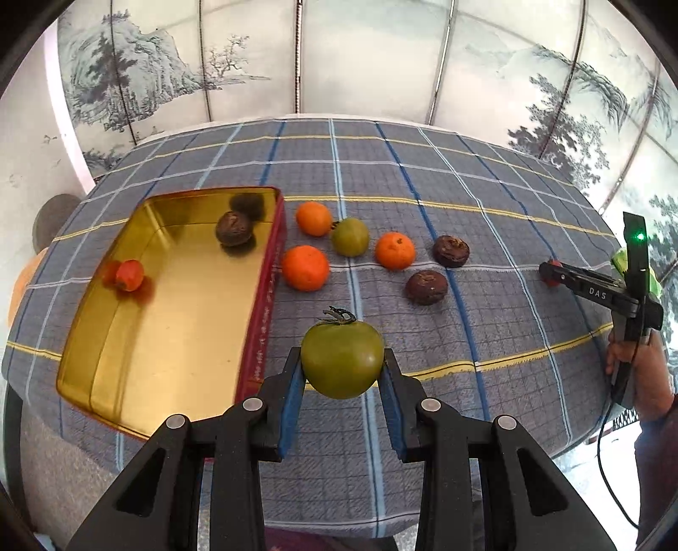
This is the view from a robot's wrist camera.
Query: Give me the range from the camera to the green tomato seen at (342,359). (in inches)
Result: 3.8
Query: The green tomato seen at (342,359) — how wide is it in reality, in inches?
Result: 1.4
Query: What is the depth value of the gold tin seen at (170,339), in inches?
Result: 7.4
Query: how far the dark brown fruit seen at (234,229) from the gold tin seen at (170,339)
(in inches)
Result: 4.7
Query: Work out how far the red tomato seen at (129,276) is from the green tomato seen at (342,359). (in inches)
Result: 9.0
